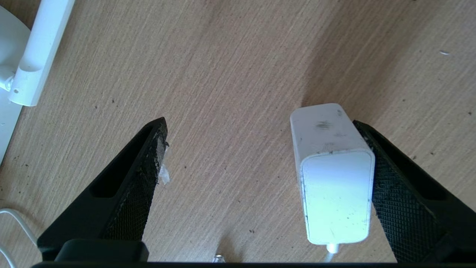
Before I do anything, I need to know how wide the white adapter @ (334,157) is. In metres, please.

About 0.030 metres.

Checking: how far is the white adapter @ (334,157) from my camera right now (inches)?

About 3.7 inches.

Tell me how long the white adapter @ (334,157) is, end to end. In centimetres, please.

About 6.8 centimetres.

